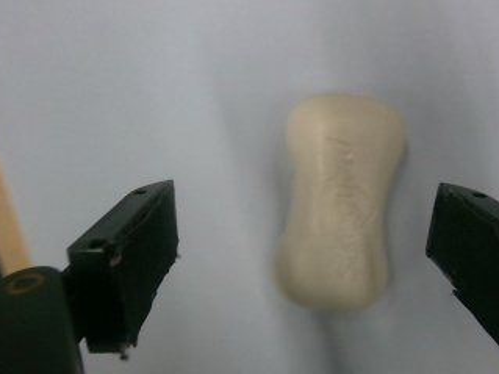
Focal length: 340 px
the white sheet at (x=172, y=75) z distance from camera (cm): 17
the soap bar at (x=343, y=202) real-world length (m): 0.09
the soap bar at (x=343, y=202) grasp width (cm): 4
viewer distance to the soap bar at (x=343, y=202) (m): 0.14
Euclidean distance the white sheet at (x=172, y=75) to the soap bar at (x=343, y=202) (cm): 10
